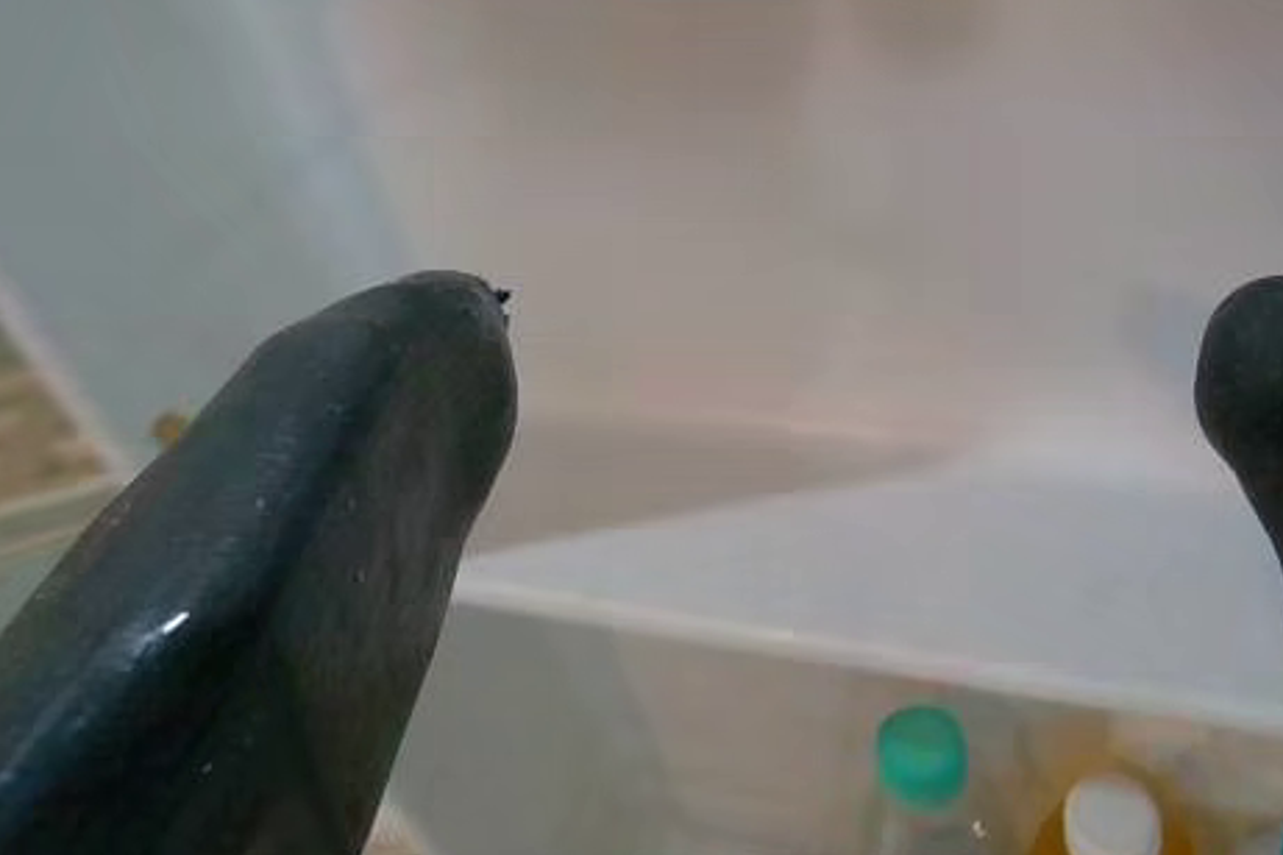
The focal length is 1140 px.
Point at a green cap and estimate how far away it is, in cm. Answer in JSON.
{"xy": [922, 756], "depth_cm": 37.7}
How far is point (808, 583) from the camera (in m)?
0.29
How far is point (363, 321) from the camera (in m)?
0.08
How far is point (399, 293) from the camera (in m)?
0.09
